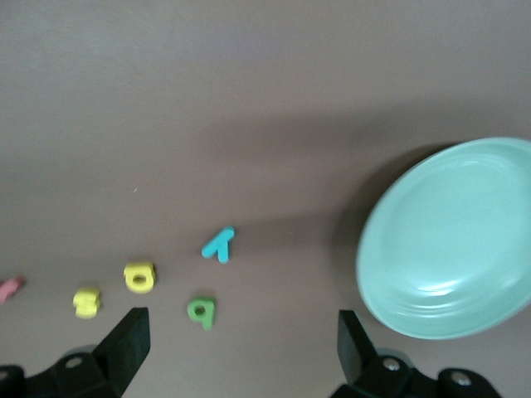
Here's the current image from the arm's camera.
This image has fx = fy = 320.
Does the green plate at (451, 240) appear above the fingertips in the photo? Yep.
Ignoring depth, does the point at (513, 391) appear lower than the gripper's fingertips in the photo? Yep.
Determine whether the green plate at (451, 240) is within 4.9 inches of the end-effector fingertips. Nope.
